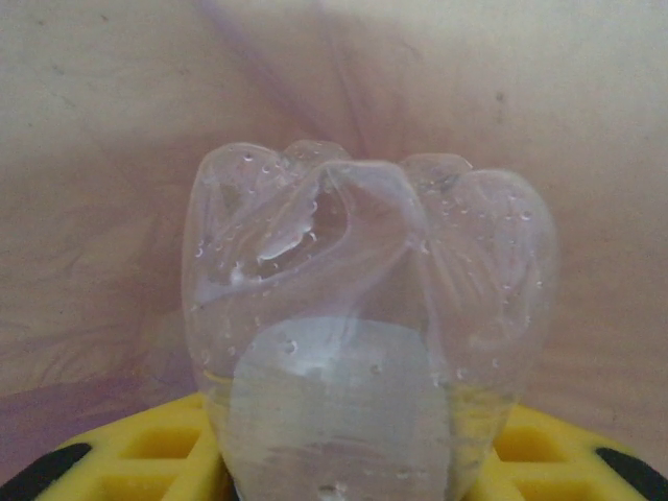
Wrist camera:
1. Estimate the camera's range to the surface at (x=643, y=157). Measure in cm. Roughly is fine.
About 10 cm.
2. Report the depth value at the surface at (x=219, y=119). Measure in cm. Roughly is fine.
About 15 cm.
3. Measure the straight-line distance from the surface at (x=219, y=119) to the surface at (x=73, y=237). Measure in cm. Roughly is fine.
Close to 7 cm.
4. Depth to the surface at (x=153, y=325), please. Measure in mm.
About 260 mm.
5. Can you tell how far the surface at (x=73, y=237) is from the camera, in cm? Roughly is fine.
16 cm.
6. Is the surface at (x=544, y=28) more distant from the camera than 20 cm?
No
